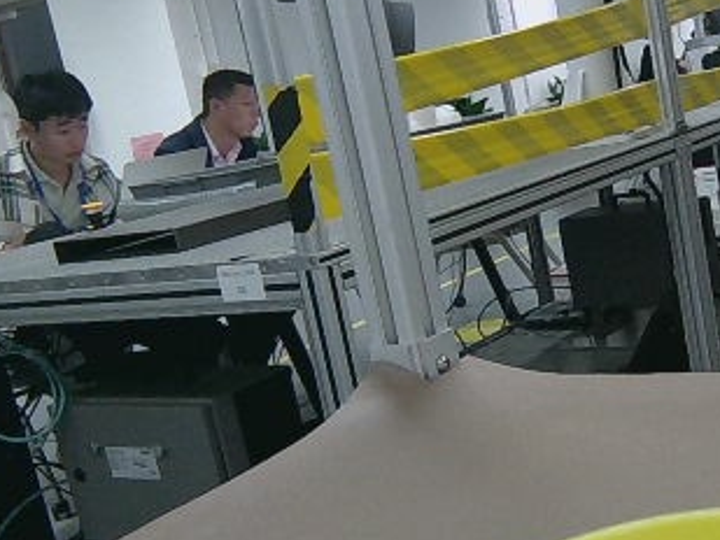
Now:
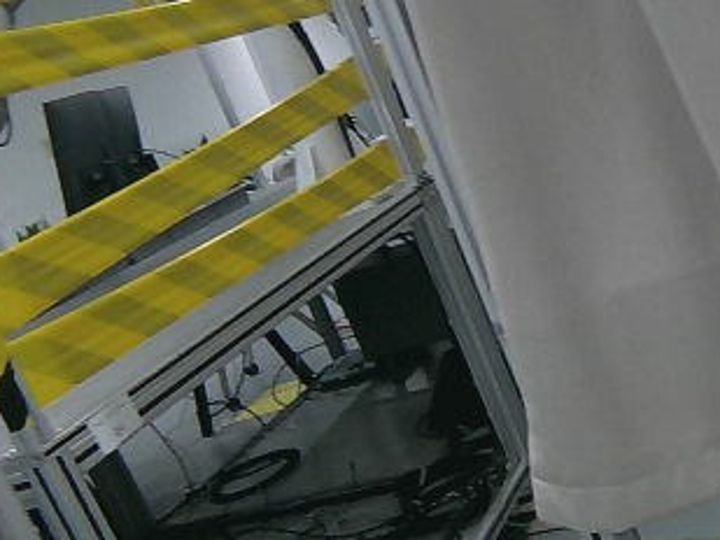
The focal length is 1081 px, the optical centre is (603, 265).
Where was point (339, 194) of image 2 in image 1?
[604, 117]
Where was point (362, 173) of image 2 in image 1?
[628, 104]
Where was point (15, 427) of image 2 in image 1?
[300, 228]
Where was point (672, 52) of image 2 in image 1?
out of view
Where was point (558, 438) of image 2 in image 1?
out of view
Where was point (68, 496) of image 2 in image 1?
[327, 306]
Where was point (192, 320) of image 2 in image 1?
[456, 190]
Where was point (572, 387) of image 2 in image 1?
out of view
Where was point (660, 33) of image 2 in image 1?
out of view
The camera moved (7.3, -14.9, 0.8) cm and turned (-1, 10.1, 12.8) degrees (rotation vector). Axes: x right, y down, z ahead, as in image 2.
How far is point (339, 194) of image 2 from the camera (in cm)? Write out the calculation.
Same point in image 1: (604, 117)
Lens distortion: small
Corrected for the turn = (604, 117) rotated by (1, -10.1, -12.8) degrees = (377, 120)
Parallax in y = 120 - 194 = -74 px
Pixels from centre = 120 - 265 = -145 px
Depth = (focal length · move down - pixels from centre · move ahead) / parallax = (1081 · (-14.9) - (-145) · 0.8) / (-74) = (-16106.9 - (-116)) / (-74) = -15990.9 / (-74) = 216.1 cm
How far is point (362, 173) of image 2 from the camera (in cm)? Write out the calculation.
Same point in image 1: (628, 104)
Lens distortion: small
Corrected for the turn = (628, 104) rotated by (1, -10.1, -12.8) degrees = (398, 102)
Parallax in y = 102 - 173 = -71 px
Pixels from centre = 102 - 265 = -163 px
Depth = (focal length · move down - pixels from centre · move ahead) / parallax = (1081 · (-14.9) - (-163) · 0.8) / (-71) = (-16106.9 - (-130.4)) / (-71) = -15976.5 / (-71) = 225.0 cm
